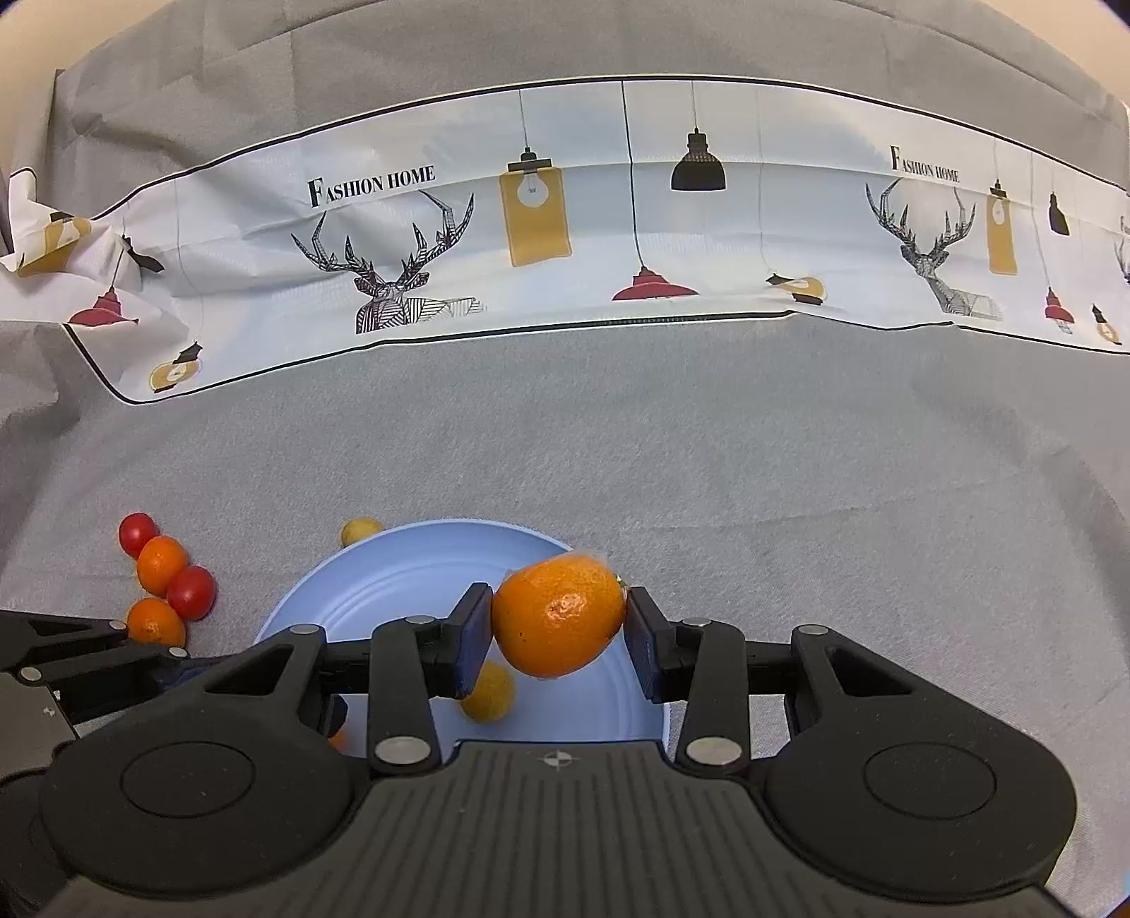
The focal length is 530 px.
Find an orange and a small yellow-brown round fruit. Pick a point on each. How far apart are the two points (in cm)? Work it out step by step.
Orange: at (555, 613), depth ≈ 12.7 cm
Small yellow-brown round fruit: at (492, 699), depth ≈ 21.0 cm
Offset across the image ≈ 6.8 cm
Depth offset = 21.0 − 12.7 = 8.3 cm
Total distance = √(offset across the image² + depth offset²) = √(6.8² + 8.3²) = 10.7 cm
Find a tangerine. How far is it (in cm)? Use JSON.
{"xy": [150, 619], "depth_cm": 22.1}
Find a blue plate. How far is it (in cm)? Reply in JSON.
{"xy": [417, 568], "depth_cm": 26.9}
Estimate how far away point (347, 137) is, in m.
0.407
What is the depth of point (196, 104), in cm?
34.3
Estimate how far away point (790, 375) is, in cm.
37.8
